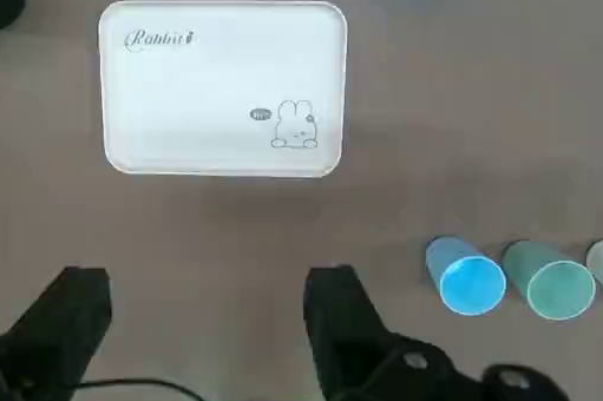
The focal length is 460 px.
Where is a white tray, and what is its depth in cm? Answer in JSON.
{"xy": [223, 89], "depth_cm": 58.5}
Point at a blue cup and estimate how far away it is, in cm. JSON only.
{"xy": [465, 277], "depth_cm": 57.5}
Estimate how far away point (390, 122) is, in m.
0.584
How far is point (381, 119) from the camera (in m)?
0.584
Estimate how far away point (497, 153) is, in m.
0.585
